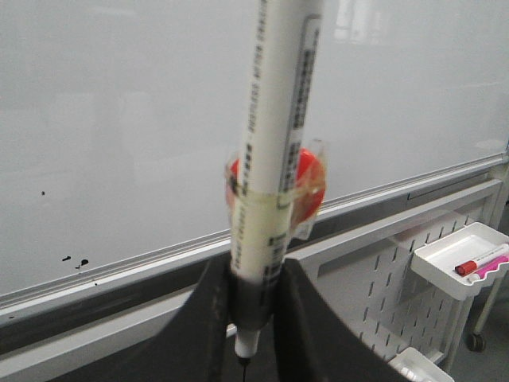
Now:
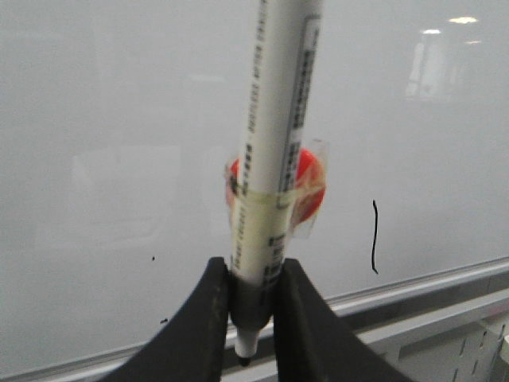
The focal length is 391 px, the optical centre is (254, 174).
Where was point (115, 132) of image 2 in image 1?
out of view
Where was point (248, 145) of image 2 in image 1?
moved
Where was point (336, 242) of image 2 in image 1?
hidden
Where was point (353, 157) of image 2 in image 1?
hidden
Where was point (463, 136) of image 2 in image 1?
[373, 59]
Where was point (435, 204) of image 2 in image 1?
[348, 129]
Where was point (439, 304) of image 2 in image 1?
[354, 224]
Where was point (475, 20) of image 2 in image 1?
out of view
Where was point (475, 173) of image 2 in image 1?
[385, 97]
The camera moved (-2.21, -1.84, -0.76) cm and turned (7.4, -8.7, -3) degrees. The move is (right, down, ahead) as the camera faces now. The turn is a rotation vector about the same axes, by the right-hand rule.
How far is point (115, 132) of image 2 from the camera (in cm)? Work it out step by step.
In image 1: out of view, so can't triangulate
Depth by eye ≈ 22.2 cm
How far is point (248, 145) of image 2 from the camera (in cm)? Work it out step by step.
In image 1: it moved, so can't triangulate
Depth by eye ≈ 8.9 cm
